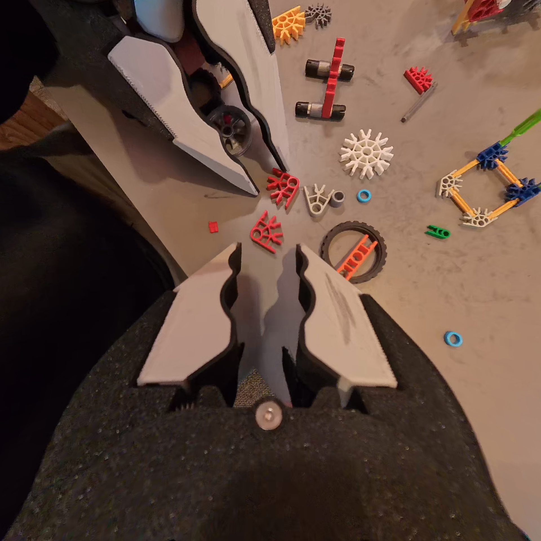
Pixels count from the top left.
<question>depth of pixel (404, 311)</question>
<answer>0.155 meters</answer>
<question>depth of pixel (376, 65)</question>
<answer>0.187 meters</answer>
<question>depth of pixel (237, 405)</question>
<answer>0.154 meters</answer>
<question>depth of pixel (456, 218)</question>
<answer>0.163 meters</answer>
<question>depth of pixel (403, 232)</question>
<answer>0.164 meters</answer>
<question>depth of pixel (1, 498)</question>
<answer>0.106 meters</answer>
